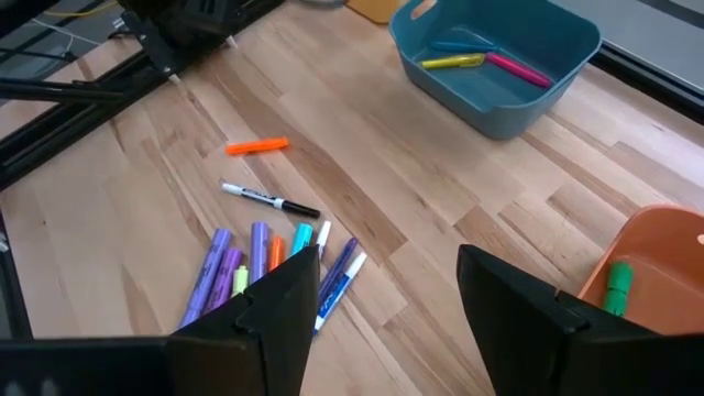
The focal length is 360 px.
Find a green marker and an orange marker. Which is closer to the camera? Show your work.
Green marker: pixel (618, 283), depth ≈ 31.4 cm
Orange marker: pixel (256, 145), depth ≈ 46.8 cm
Depths: 31.4 < 46.8
Closer to the camera: green marker
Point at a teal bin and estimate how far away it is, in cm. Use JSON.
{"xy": [501, 61], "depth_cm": 45.2}
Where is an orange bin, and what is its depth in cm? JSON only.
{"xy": [660, 274], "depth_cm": 32.3}
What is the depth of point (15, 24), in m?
0.697
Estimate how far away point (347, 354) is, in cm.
34.6
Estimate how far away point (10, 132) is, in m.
0.576
